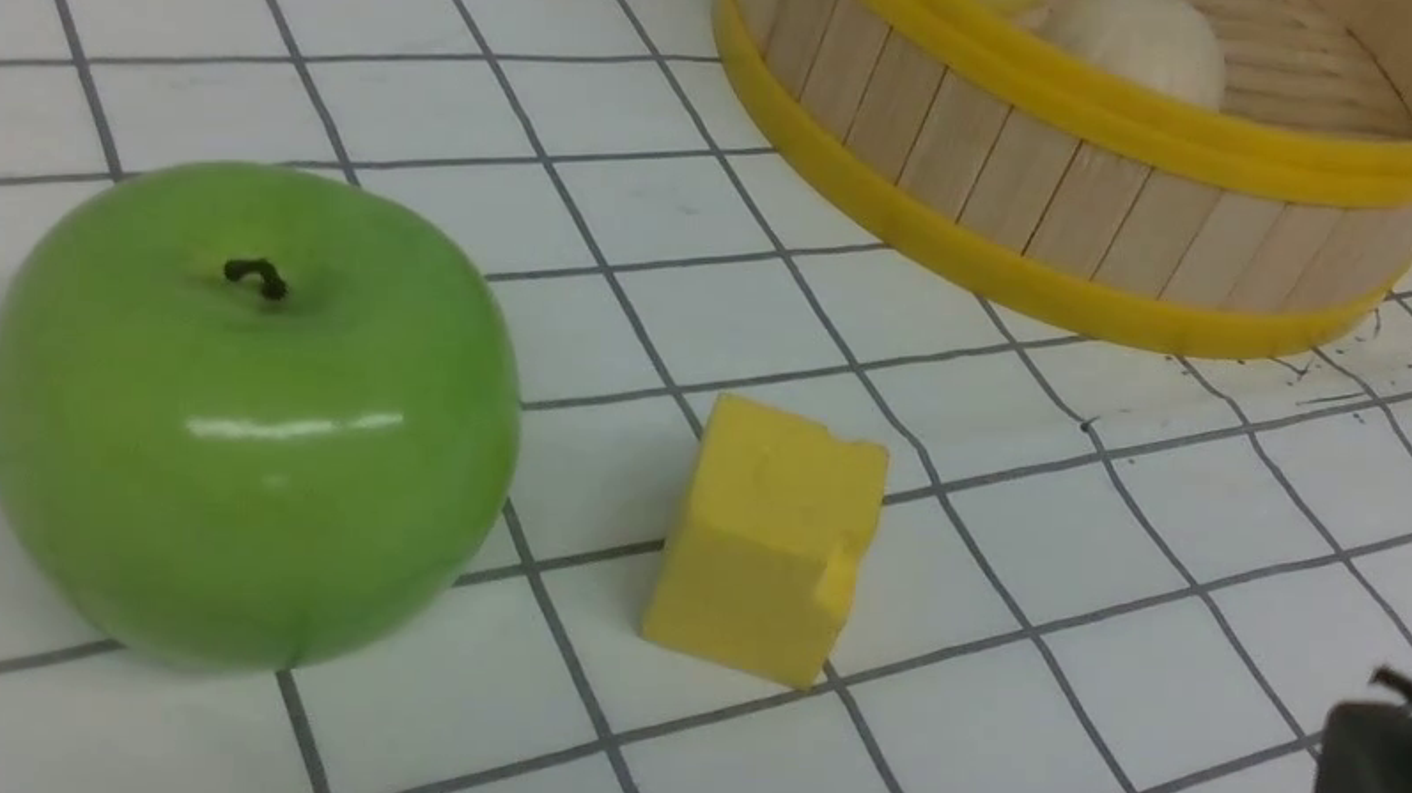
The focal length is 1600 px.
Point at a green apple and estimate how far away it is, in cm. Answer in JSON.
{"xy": [252, 361], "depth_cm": 22.4}
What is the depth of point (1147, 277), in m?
0.393
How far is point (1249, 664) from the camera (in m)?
0.342
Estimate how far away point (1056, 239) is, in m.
0.390
